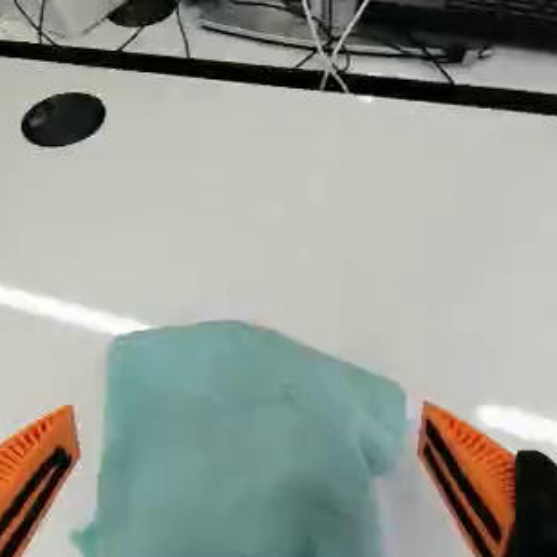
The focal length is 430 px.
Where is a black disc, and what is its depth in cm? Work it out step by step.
Position in the image: (64, 118)
Edge pixels: (22, 119), (103, 119)
Span in pixels = 103 − 22 = 81 px
Real span ≈ 8.6 cm
Distance = focal length × real span / span in pixels = 430 × 8.6 / 81 = 45.7 cm
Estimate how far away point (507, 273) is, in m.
0.323
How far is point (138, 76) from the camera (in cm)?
47.2
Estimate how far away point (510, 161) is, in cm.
38.4
